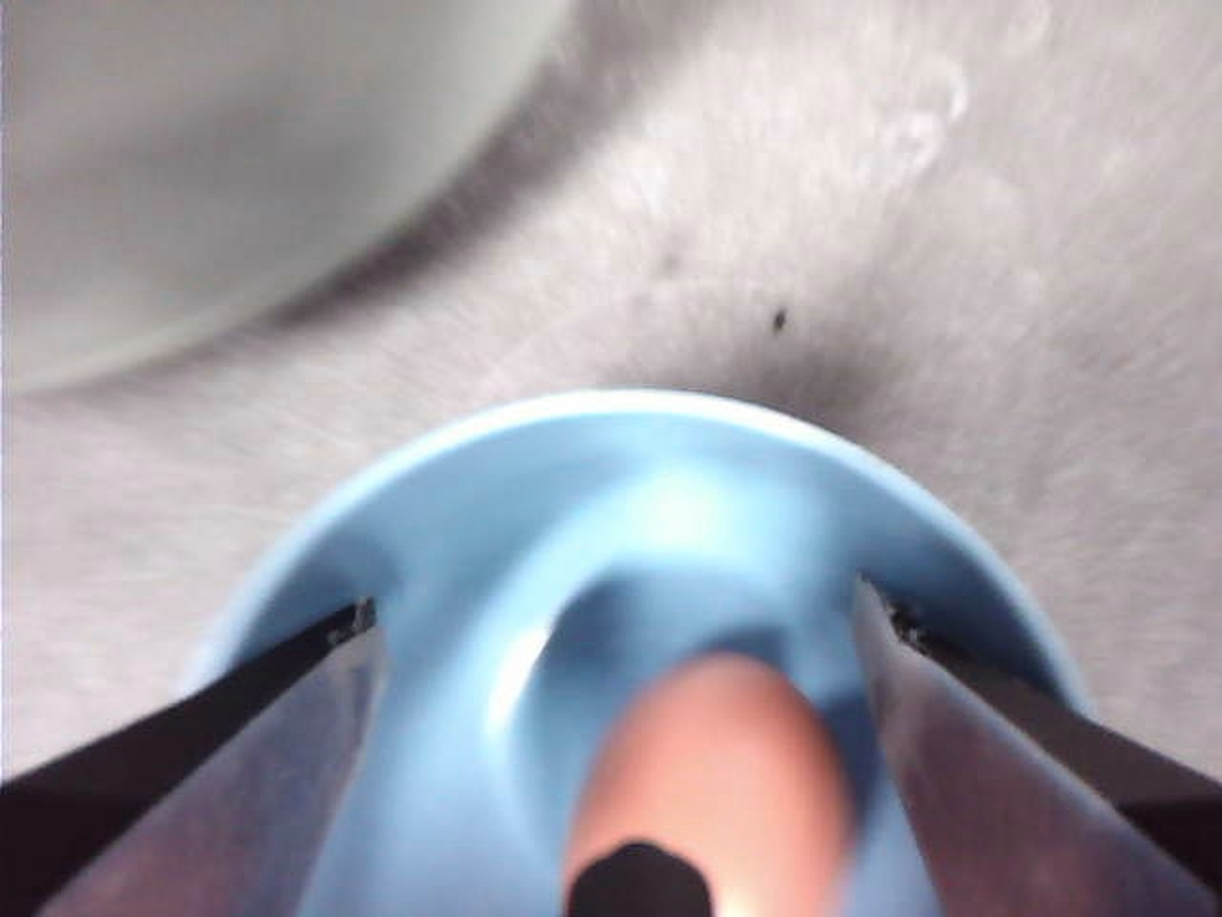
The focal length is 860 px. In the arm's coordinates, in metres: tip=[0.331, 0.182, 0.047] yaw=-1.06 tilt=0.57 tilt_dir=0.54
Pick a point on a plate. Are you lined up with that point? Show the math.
Plate: at (440, 574)
Spot straight below the gripper: (627, 623)
Offset right in the image: about -0.030 m
Offset up in the image: about 0.008 m
Image right, in the arm's axes = (cos(yaw), sin(yaw)) = (cos(-1.06), sin(-1.06)) = (0.489, -0.872)
Image up, in the arm's axes = (-sin(yaw), cos(yaw)) = (0.872, 0.489)
Move = offset right * image right + offset up * image up = -0.030 * (0.489, -0.872) + 0.008 * (0.872, 0.489) = (-0.008, 0.030) m
New position = tip + move = (0.331, 0.182) + (-0.008, 0.030) = (0.323, 0.212) m
Distance to move = sqrt((-0.008)^2 + 0.030^2) = 0.031 m
Lined up (within 0.02 m)? 0.031 >= 0.02, so no
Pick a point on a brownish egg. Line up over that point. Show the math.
Brownish egg: at (718, 786)
Spot straight below the gripper: (627, 623)
Offset right in the image: about 0.012 m
Offset up in the image: about -0.021 m
Image right, in the arm's axes = (cos(yaw), sin(yaw)) = (cos(-1.06), sin(-1.06)) = (0.489, -0.872)
Image up, in the arm's axes = (-sin(yaw), cos(yaw)) = (0.872, 0.489)
Move = offset right * image right + offset up * image up = 0.012 * (0.489, -0.872) + (-0.021) * (0.872, 0.489) = (-0.012, -0.021) m
New position = tip + move = (0.331, 0.182) + (-0.012, -0.021) = (0.319, 0.161) m
Distance to move = sqrt((-0.012)^2 + (-0.021)^2) = 0.024 m
Lined up to begin with (within 0.02 m)? 0.024 >= 0.02, so no
